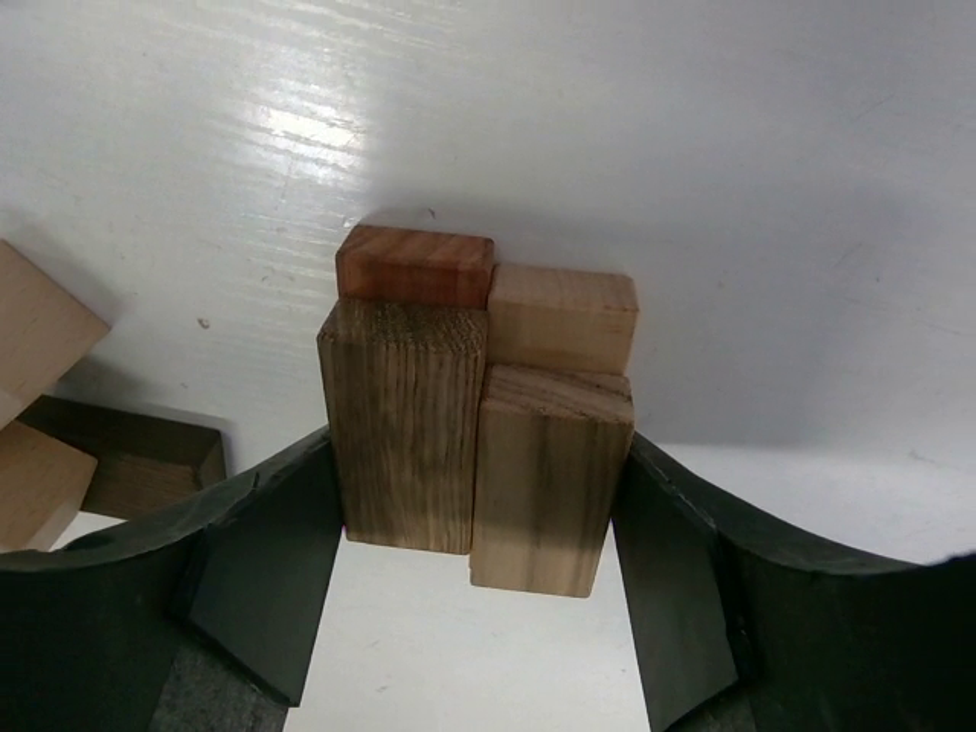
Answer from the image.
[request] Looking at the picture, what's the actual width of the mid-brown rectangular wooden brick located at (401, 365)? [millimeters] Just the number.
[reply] 30
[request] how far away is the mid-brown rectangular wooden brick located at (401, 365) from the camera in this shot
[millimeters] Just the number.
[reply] 112
